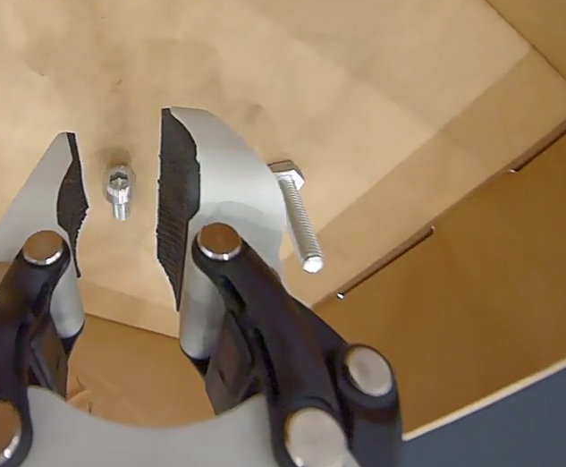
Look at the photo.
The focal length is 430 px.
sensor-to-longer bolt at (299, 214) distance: 5.9 in
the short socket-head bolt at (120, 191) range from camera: 5.6 in
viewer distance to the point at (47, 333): 2.9 in
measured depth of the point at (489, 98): 6.3 in
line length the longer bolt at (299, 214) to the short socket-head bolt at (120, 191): 2.4 in
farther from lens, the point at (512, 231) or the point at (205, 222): the point at (512, 231)
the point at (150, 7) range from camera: 4.1 in
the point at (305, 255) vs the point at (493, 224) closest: the point at (305, 255)
